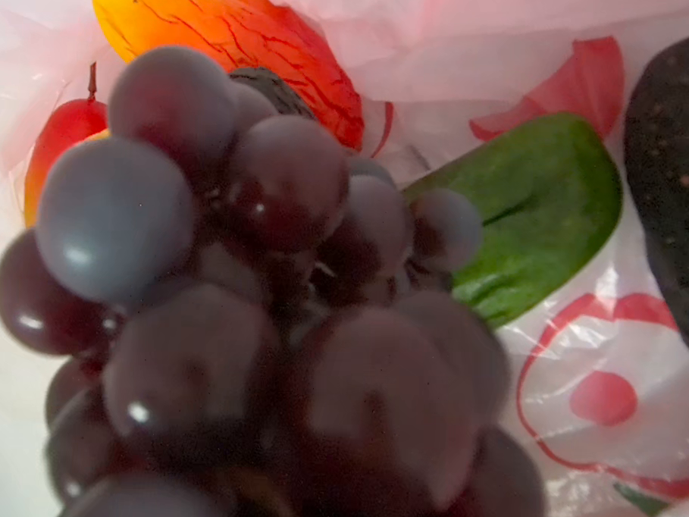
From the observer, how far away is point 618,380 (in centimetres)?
17.9

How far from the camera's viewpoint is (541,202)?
0.137m

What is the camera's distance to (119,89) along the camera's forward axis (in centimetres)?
7.6

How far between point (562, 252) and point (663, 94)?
0.040 m

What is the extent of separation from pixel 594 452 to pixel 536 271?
0.240 feet

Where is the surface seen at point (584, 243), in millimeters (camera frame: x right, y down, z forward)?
(57, -4, 141)

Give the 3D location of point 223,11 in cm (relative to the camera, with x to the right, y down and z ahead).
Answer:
(-3.9, -7.5, 15.5)

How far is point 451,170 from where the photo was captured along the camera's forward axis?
0.143 meters

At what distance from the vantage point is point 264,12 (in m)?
0.158

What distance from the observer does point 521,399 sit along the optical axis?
0.632ft

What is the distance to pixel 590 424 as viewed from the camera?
7.24 inches

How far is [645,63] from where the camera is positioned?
15.1 cm

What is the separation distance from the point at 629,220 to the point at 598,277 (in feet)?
0.059

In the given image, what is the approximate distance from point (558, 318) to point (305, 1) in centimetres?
12.4

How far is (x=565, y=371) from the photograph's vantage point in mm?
186

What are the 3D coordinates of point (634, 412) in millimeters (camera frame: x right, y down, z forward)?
(83, 41, 178)

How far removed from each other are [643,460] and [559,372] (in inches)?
1.13

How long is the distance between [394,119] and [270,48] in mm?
48
